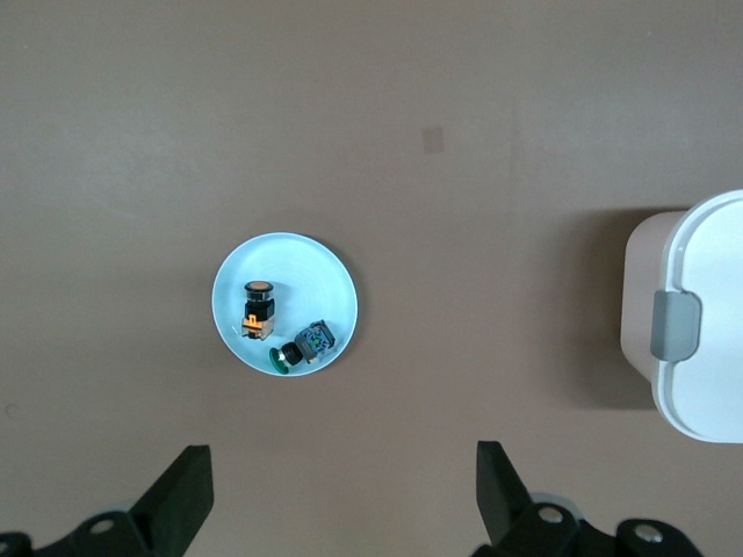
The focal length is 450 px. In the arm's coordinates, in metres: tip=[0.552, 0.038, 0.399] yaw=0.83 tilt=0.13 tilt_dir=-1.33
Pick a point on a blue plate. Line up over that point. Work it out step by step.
Blue plate: at (314, 284)
Spot straight below the gripper: (389, 270)
Gap right in the image ~ -0.096 m
Gap up in the image ~ -0.017 m
Image right, in the arm's axes = (cos(yaw), sin(yaw)) = (cos(0.83), sin(0.83)) = (0.675, 0.738)
Image up, in the arm's axes = (-sin(yaw), cos(yaw)) = (-0.738, 0.675)
Move = gap right * image right + gap up * image up = -0.096 * (0.675, 0.738) + (-0.017) * (-0.738, 0.675) = (-0.052, -0.082) m
New position = tip + move = (0.552, 0.038) + (-0.052, -0.082) = (0.500, -0.044) m
Length of the move = sqrt((-0.052)**2 + (-0.082)**2) = 0.097 m
Lined up already (within 0.02 m)? 0.097 >= 0.02, so no
